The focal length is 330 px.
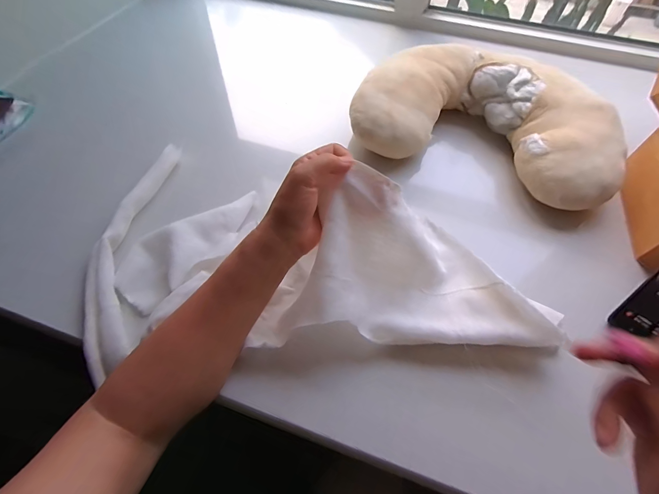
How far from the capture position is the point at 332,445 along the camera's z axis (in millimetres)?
332

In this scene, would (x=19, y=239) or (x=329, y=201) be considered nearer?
(x=329, y=201)

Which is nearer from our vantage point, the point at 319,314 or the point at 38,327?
the point at 319,314

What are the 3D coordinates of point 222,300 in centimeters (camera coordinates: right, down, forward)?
(-9.9, 5.0, 30.4)

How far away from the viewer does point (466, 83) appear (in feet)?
1.83

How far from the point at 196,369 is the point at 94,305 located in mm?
163

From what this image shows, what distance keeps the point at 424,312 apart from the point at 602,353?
18.0 cm

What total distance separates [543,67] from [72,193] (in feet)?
3.17

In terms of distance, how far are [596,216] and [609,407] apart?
38.0 centimetres

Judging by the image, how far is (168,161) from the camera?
49.3 centimetres

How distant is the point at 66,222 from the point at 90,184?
10.2 centimetres

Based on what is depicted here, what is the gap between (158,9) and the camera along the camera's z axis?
2.988 feet

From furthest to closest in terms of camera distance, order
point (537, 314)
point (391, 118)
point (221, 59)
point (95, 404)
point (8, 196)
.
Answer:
point (221, 59) > point (8, 196) > point (391, 118) > point (537, 314) > point (95, 404)

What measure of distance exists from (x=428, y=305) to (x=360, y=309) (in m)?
0.09

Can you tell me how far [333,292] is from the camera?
0.33 meters

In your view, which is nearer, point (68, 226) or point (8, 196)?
point (8, 196)

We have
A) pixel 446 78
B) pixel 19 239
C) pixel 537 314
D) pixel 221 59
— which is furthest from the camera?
pixel 221 59

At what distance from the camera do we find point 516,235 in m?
0.55

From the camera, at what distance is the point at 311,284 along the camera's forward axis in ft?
1.09

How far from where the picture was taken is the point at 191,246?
406 mm

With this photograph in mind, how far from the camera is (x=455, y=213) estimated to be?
599 mm

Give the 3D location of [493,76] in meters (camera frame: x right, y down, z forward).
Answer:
(0.273, -0.284, 0.546)

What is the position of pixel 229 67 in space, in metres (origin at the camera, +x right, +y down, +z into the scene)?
(-0.368, -0.662, 1.210)
